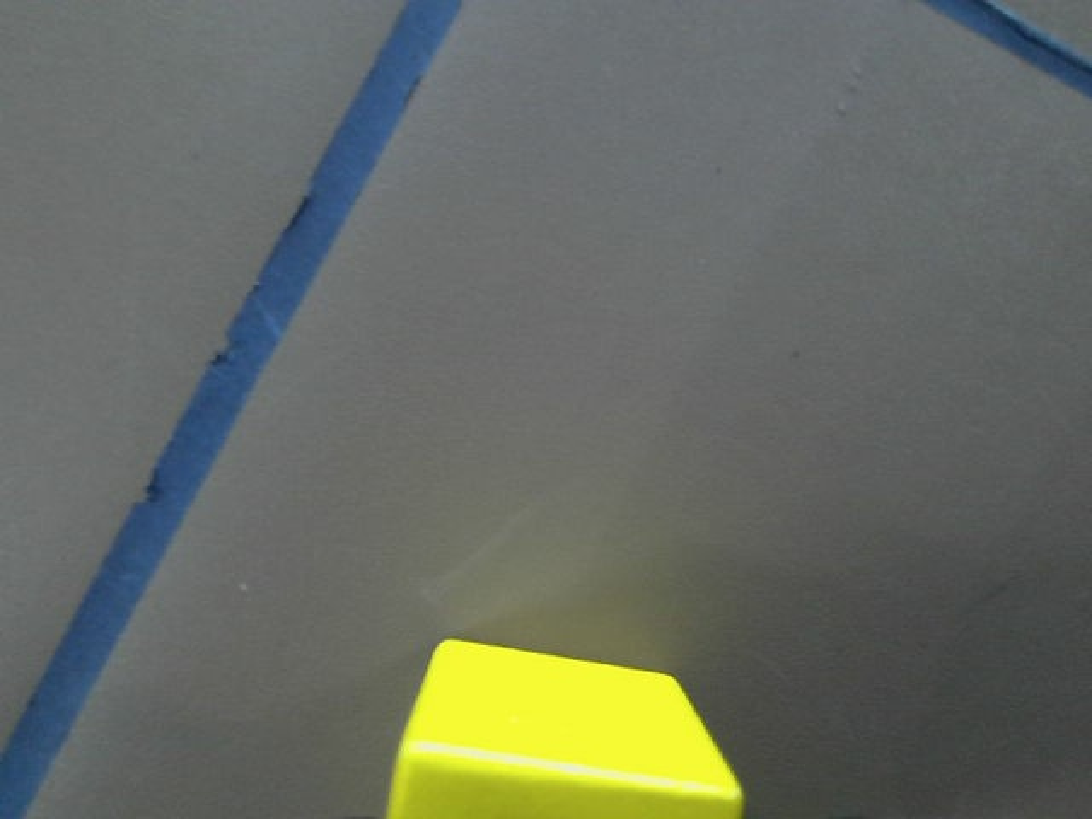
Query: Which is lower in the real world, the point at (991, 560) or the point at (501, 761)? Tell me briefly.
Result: The point at (991, 560) is lower.
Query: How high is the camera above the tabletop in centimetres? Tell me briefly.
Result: It's 15.9 cm up.
